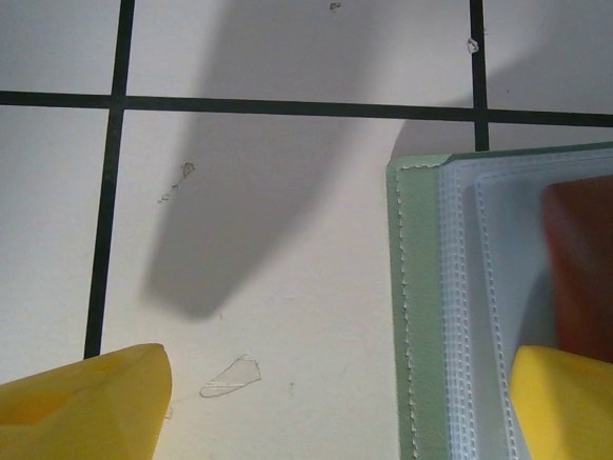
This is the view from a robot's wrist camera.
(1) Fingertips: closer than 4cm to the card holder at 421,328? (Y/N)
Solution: Y
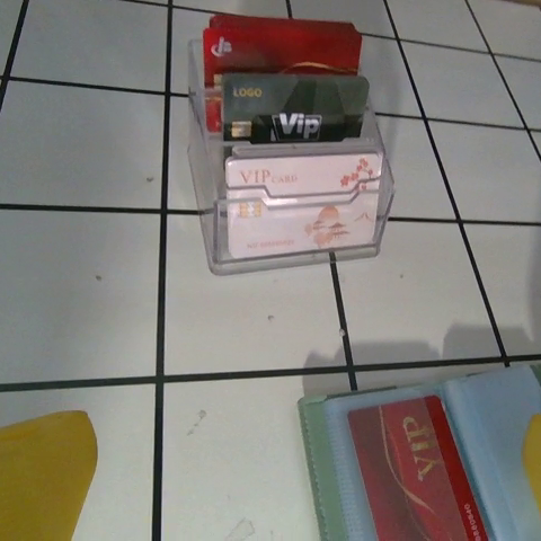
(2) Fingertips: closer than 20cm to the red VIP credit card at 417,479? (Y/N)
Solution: Y
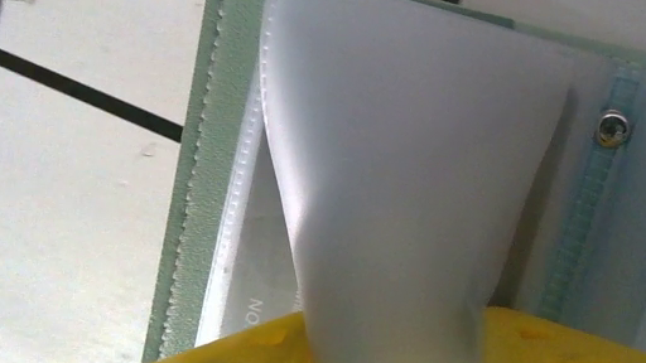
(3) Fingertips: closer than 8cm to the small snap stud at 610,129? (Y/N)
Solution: Y
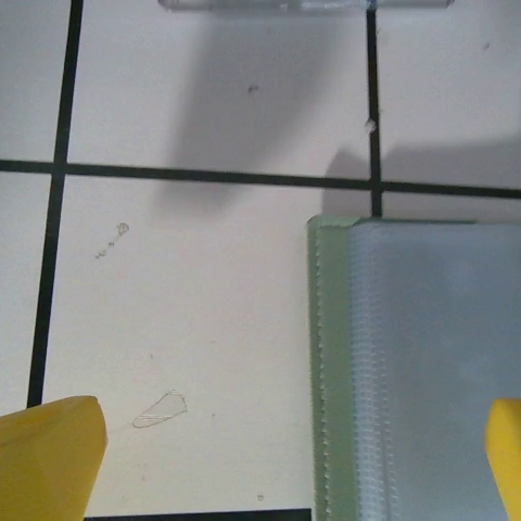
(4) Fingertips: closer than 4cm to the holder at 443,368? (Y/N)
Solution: N
